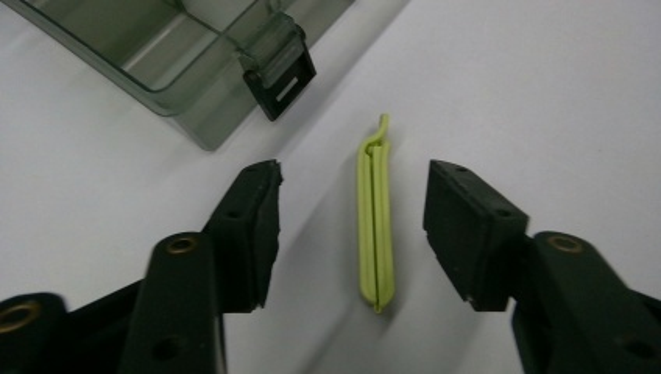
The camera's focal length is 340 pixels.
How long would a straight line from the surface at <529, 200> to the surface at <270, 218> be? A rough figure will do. Best guess: 4 in.
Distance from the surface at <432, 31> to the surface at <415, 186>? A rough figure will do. About 3 in.
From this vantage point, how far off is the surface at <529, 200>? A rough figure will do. Approximately 5 in.
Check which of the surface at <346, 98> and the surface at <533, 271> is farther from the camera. My answer is the surface at <346, 98>.
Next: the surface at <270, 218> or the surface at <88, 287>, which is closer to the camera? Pretty sure it's the surface at <270, 218>.
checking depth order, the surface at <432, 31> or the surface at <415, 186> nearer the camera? Should be the surface at <415, 186>.
